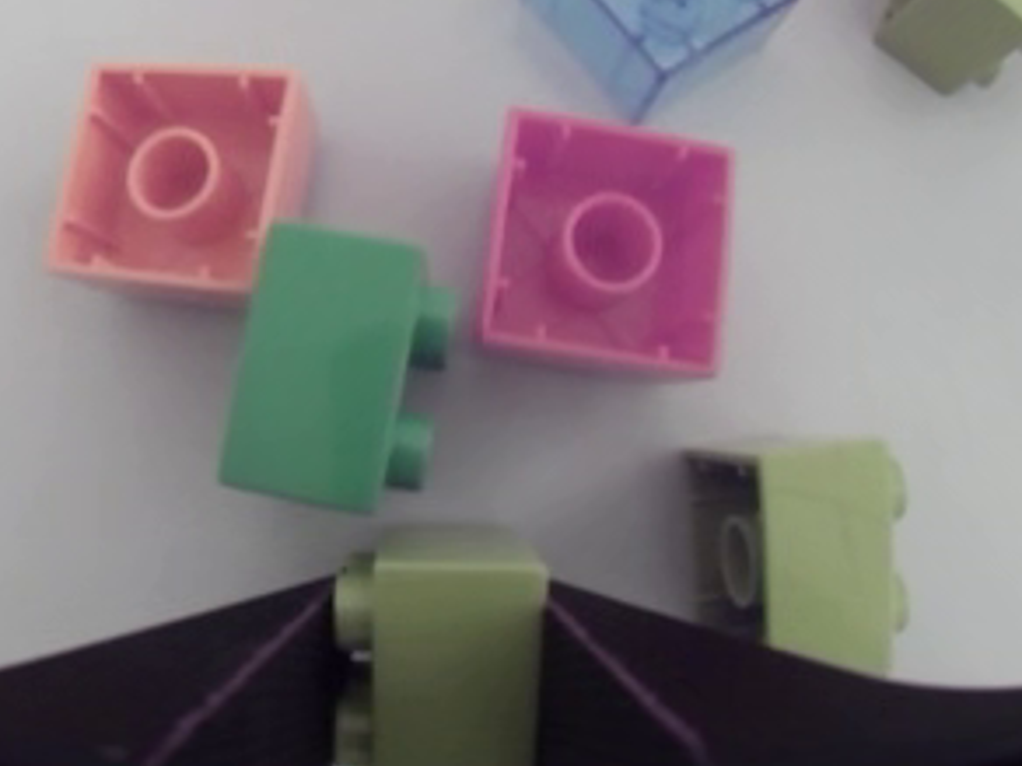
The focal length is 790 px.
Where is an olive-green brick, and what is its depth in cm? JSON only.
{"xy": [463, 739], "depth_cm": 8.6}
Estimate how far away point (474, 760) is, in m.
0.086
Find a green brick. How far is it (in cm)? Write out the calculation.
Position in the image: (334, 365)
Endpoints: (315, 501), (365, 240)
Apparent span = √((365 - 315)² + (501 - 240)²) = 266 px
True span ≈ 3.0 cm
Depth = focal length · true span / apparent span = 790 · 3.0 / 266 = 8.9 cm
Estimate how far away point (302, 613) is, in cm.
8.2
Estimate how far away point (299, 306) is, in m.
0.090
